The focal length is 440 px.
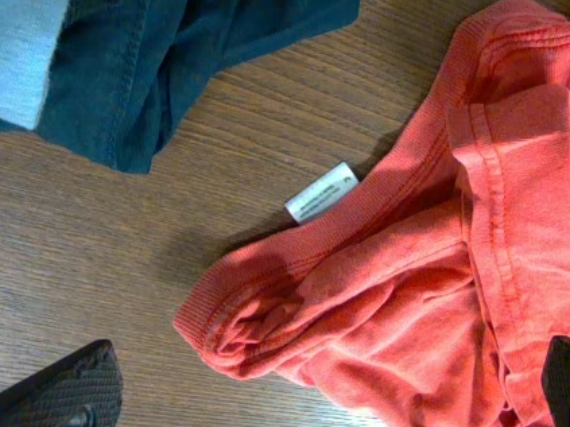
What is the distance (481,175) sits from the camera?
16.1 centimetres

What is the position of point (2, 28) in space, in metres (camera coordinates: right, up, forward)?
(-0.065, 0.043, 0.108)

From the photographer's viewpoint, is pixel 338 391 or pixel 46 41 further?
pixel 338 391

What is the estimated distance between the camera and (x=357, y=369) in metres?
0.211

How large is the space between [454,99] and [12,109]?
158mm

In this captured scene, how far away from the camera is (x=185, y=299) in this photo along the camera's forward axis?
0.677ft

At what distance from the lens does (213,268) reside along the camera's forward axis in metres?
0.197

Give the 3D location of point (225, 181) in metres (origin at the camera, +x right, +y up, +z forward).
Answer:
(-0.025, 0.014, 0.192)

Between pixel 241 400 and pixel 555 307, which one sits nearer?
pixel 555 307

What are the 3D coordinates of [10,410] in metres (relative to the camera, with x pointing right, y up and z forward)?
(-0.041, -0.029, 0.071)

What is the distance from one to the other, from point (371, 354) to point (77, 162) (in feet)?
0.500

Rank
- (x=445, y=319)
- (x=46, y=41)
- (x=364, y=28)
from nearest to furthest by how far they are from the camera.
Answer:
(x=46, y=41) → (x=364, y=28) → (x=445, y=319)

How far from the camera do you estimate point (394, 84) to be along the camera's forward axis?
0.185 m

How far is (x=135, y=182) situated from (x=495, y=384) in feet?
0.657

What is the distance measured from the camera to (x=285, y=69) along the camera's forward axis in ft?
0.592

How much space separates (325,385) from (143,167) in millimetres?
129

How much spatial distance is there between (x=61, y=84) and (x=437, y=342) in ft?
0.620

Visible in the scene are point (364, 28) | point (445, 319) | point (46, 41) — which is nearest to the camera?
point (46, 41)

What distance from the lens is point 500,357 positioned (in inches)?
8.01

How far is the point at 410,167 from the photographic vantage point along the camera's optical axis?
0.631ft

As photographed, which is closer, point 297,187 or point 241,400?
point 297,187

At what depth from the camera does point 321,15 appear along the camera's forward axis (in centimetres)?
15.9

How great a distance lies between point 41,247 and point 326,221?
12.0cm
